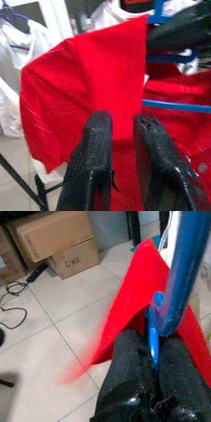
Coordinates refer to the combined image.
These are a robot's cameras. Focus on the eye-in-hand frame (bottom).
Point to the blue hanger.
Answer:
[153, 335]

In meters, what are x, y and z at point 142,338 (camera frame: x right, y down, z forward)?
(0.013, 0.008, 0.077)

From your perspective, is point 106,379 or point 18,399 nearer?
point 106,379

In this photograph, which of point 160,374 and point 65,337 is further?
point 65,337

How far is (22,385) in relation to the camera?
1.084 metres

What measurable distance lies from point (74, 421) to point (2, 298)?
3.448 ft

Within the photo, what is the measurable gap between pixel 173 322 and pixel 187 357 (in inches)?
0.57

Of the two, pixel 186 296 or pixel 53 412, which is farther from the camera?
pixel 53 412

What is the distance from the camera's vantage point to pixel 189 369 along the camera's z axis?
2.42 inches

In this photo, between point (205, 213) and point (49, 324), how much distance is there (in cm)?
129.9

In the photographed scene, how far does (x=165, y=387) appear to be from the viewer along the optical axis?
0.196ft

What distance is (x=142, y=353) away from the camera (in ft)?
0.224

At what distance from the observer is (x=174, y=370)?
62 mm

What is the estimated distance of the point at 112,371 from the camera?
66 millimetres

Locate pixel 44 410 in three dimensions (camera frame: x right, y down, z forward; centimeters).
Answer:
(-26.1, 40.9, 96.7)

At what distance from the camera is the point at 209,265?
17.42 inches

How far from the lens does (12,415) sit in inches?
39.33

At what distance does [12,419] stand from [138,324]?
3.537 feet
